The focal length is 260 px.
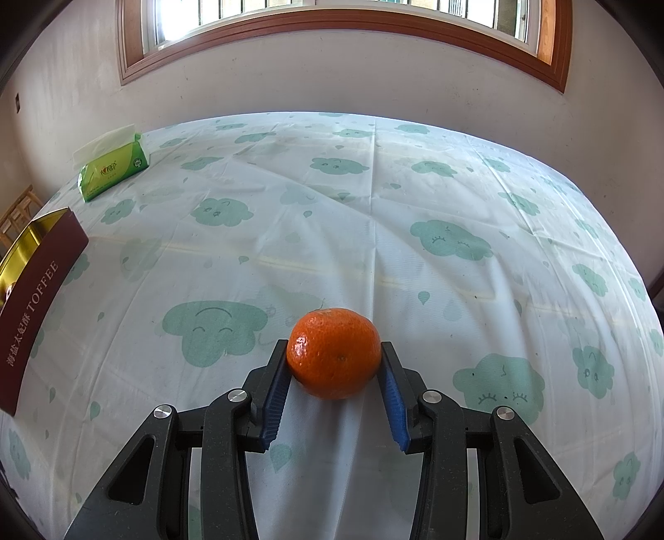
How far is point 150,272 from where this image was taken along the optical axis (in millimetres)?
162

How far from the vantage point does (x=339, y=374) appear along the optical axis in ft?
0.307

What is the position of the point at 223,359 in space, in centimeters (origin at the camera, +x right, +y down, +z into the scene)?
(-5.9, 4.2, 12.4)

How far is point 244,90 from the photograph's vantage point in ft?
1.901

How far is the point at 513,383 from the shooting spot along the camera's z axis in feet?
0.361

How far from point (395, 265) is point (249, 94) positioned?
757 mm

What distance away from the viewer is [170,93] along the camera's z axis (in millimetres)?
576

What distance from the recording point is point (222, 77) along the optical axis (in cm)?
54.6

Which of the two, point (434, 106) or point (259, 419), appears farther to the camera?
point (434, 106)

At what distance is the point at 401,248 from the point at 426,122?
2.022 feet

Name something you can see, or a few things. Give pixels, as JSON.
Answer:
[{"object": "tin", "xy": [37, 286]}]

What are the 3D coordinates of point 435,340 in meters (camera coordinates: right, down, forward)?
(0.057, 0.033, 0.132)

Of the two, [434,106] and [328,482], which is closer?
[328,482]

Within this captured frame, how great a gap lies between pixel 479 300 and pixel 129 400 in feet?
0.745

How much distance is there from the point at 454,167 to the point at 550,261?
17.6 centimetres

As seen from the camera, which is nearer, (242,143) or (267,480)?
(267,480)

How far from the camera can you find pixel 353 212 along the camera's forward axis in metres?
0.205

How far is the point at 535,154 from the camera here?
1.735 ft
